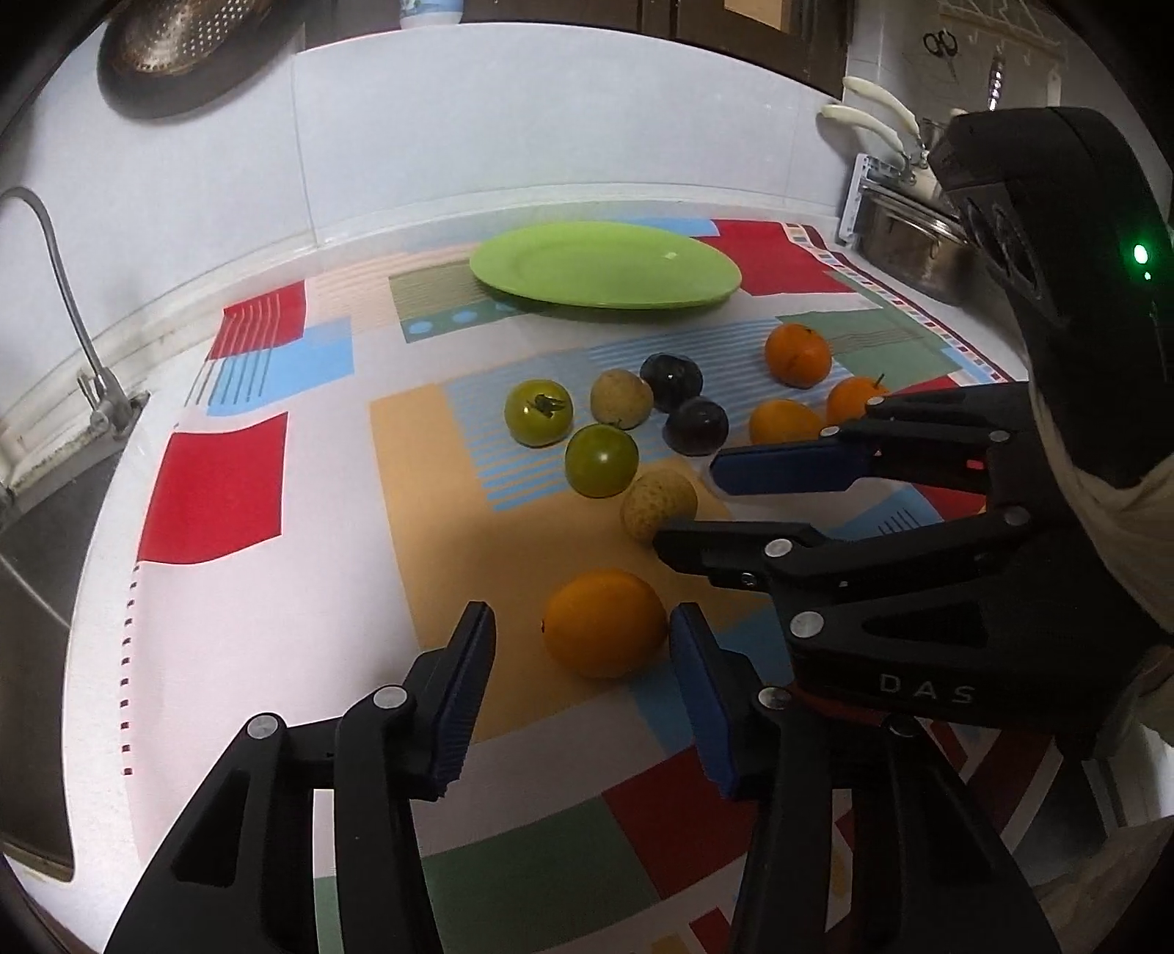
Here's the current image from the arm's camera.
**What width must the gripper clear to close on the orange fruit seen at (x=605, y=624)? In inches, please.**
~1.4 inches

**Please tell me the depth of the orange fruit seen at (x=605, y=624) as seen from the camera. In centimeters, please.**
~11.6 centimeters

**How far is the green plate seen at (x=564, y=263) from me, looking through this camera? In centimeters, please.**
~34.4 centimeters

